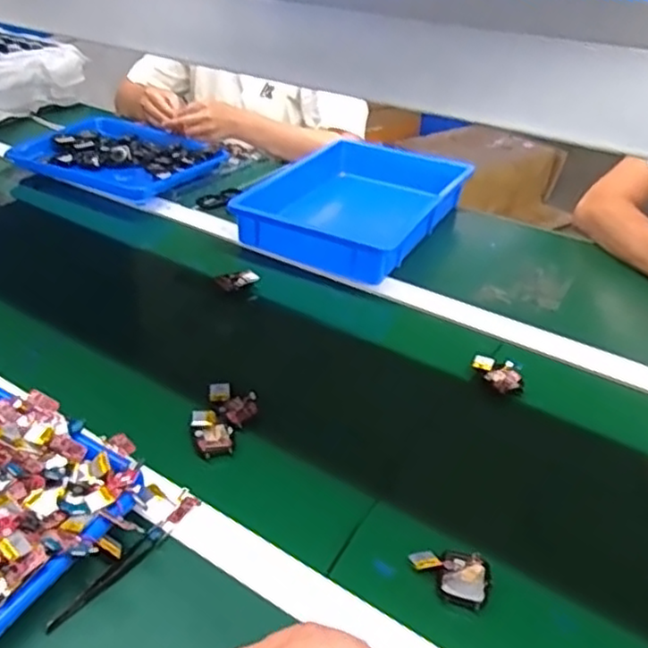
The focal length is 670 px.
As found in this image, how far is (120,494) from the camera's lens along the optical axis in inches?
20.63

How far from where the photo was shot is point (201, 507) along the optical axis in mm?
558

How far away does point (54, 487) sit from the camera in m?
0.519

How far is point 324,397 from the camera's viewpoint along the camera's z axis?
1463mm

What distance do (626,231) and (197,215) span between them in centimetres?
59.7

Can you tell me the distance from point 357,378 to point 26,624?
3.405 feet

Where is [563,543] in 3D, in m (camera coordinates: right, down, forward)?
(0.433, 0.405, 1.291)

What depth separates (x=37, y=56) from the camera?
1243mm

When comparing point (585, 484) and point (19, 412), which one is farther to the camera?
point (585, 484)

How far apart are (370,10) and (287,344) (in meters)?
1.168

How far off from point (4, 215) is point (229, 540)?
1.563 meters

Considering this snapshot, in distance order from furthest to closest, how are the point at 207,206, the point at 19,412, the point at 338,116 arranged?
the point at 338,116 > the point at 207,206 > the point at 19,412

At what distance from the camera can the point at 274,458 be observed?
0.613 m

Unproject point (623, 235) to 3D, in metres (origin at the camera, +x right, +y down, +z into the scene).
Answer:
(0.402, -0.121, 0.964)

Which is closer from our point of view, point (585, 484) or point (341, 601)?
point (341, 601)

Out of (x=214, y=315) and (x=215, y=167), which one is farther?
(x=214, y=315)

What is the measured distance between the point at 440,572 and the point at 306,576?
0.102m

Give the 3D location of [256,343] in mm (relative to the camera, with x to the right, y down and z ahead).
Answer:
(-153, 43, 1452)

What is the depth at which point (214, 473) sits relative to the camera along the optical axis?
607 millimetres

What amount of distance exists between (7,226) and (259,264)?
4.112 feet

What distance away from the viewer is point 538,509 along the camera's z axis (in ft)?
4.365

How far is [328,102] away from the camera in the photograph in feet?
4.038

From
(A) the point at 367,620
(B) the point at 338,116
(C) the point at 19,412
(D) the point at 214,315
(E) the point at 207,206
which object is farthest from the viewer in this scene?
(D) the point at 214,315
